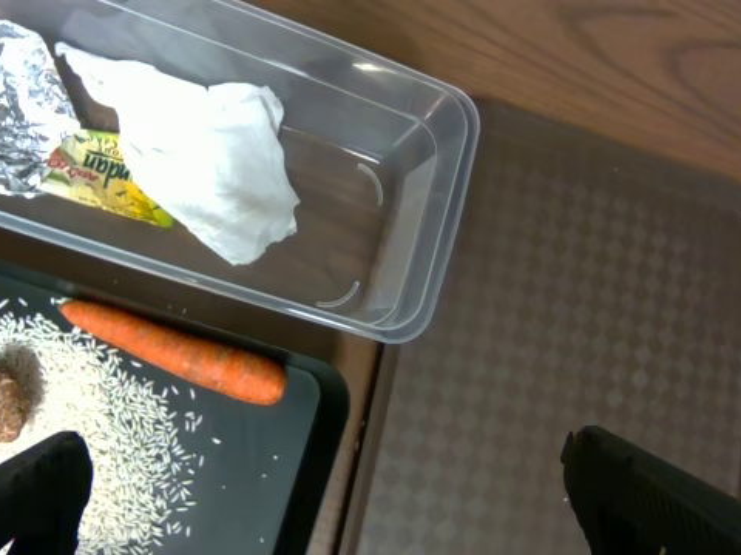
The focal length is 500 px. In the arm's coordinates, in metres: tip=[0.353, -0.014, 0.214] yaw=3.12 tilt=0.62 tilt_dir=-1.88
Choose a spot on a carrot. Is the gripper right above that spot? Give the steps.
Carrot: at (224, 369)
Where the gripper would land: (258, 381)
Offset right in the image ~ -0.019 m
Offset up in the image ~ 0.007 m
Image right, in the arm's axes = (cos(yaw), sin(yaw)) = (cos(3.12), sin(3.12)) = (-1.000, 0.022)
Image up, in the arm's axes = (-sin(yaw), cos(yaw)) = (-0.022, -1.000)
Move = offset right * image right + offset up * image up = -0.019 * (-1.000, 0.022) + 0.007 * (-0.022, -1.000) = (0.019, -0.007) m
New position = tip + move = (0.353, -0.014) + (0.019, -0.007) = (0.372, -0.021) m
Length of the move = sqrt(0.019**2 + (-0.007)**2) = 0.02025 m
Lined up (within 0.02 m)? 0.02025 >= 0.02, so no
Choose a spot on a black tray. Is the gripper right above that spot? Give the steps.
Black tray: at (269, 463)
Where the gripper would land: (258, 381)
Offset right in the image ~ 0.010 m
Offset up in the image ~ -0.052 m
Image right, in the arm's axes = (cos(yaw), sin(yaw)) = (cos(3.12), sin(3.12)) = (-1.000, 0.022)
Image up, in the arm's axes = (-sin(yaw), cos(yaw)) = (-0.022, -1.000)
Move = offset right * image right + offset up * image up = 0.010 * (-1.000, 0.022) + (-0.052) * (-0.022, -1.000) = (-0.009, 0.052) m
New position = tip + move = (0.353, -0.014) + (-0.009, 0.052) = (0.344, 0.038) m
Length of the move = sqrt((-0.009)**2 + 0.052**2) = 0.053 m
Lined up (within 0.02 m)? 0.053 >= 0.02, so no
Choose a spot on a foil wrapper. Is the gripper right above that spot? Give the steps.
Foil wrapper: at (11, 121)
Where the gripper would land: (258, 381)
Offset right in the image ~ -0.144 m
Offset up in the image ~ 0.144 m
Image right, in the arm's axes = (cos(yaw), sin(yaw)) = (cos(3.12), sin(3.12)) = (-1.000, 0.022)
Image up, in the arm's axes = (-sin(yaw), cos(yaw)) = (-0.022, -1.000)
Move = offset right * image right + offset up * image up = -0.144 * (-1.000, 0.022) + 0.144 * (-0.022, -1.000) = (0.141, -0.147) m
New position = tip + move = (0.353, -0.014) + (0.141, -0.147) = (0.494, -0.161) m
Length of the move = sqrt(0.141**2 + (-0.147)**2) = 0.204 m
Lined up (within 0.02 m)? 0.204 >= 0.02, so no
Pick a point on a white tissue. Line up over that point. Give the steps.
White tissue: at (204, 156)
Where the gripper would land: (258, 381)
Offset right in the image ~ -0.036 m
Offset up in the image ~ 0.128 m
Image right, in the arm's axes = (cos(yaw), sin(yaw)) = (cos(3.12), sin(3.12)) = (-1.000, 0.022)
Image up, in the arm's axes = (-sin(yaw), cos(yaw)) = (-0.022, -1.000)
Move = offset right * image right + offset up * image up = -0.036 * (-1.000, 0.022) + 0.128 * (-0.022, -1.000) = (0.033, -0.129) m
New position = tip + move = (0.353, -0.014) + (0.033, -0.129) = (0.386, -0.143) m
Length of the move = sqrt(0.033**2 + (-0.129)**2) = 0.133 m
Lined up before moving (within 0.02 m)? 0.133 >= 0.02, so no
